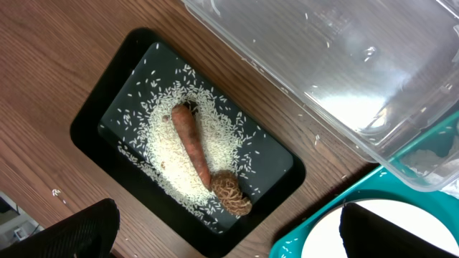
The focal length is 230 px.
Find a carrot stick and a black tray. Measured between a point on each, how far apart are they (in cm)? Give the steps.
Carrot stick: at (182, 117), depth ≈ 29.4 cm
Black tray: at (214, 235), depth ≈ 34.6 cm
Difference across the image ≈ 17.6 cm
Depth difference = 34.6 − 29.4 = 5.2 cm
Straight-line distance = √(difference across the image² + depth difference²) = √(17.6² + 5.2²) = 18.4 cm
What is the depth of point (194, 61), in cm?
30.6
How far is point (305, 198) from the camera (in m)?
0.32
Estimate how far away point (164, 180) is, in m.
0.34
